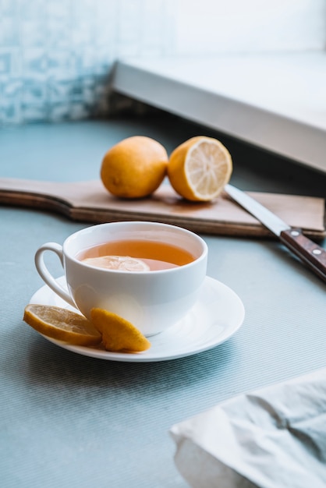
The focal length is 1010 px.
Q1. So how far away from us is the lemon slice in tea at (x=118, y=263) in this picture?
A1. around 27.3 inches

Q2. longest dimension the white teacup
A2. around 4.4 inches

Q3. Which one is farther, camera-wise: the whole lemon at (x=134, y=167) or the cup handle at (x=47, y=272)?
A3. the whole lemon

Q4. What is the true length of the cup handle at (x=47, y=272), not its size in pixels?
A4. around 2.0 inches

